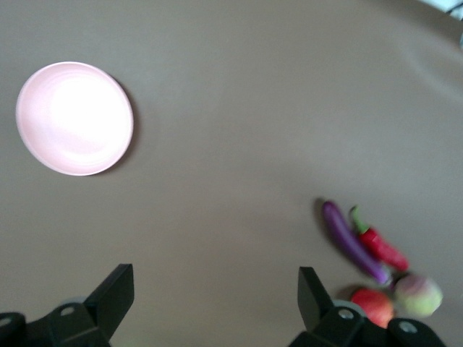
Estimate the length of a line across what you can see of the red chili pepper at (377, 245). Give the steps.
True size ≈ 15.2 cm
Edges: (351, 217), (402, 270)
Apparent size = √((402 − 351)² + (270 − 217)²) = 74 px
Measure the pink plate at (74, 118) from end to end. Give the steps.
True size ≈ 19.8 cm
Edges: (16, 118), (132, 118)
Apparent size = 132 − 16 = 116 px
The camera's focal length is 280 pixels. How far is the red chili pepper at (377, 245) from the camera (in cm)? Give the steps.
Distance from the camera = focal length × true size / apparent size = 280 × 15.2 / 74 = 57.5 cm
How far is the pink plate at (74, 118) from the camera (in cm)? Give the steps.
Distance from the camera = focal length × true size / apparent size = 280 × 19.8 / 116 = 47.8 cm
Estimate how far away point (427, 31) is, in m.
0.517
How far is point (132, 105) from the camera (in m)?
0.512
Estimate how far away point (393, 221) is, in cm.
58.0
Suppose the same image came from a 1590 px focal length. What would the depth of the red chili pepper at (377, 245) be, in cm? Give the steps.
Distance from the camera = focal length × true size / apparent size = 1590 × 15.2 / 74 = 326.6 cm
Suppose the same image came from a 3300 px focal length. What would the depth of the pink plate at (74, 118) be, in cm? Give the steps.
Distance from the camera = focal length × true size / apparent size = 3300 × 19.8 / 116 = 563.3 cm
